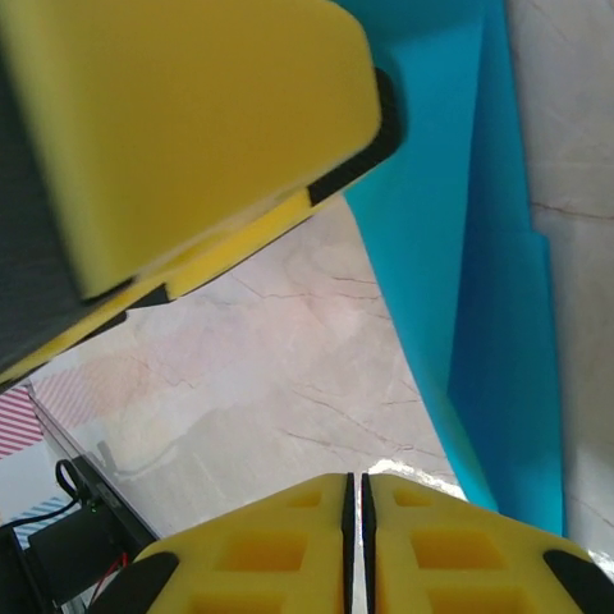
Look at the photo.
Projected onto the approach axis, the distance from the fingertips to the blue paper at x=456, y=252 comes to 2.2 cm.
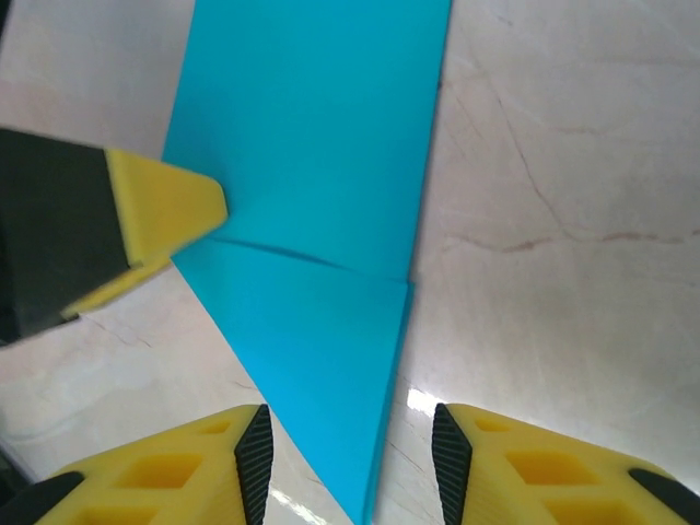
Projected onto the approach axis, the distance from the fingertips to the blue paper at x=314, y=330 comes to 5.8 cm.
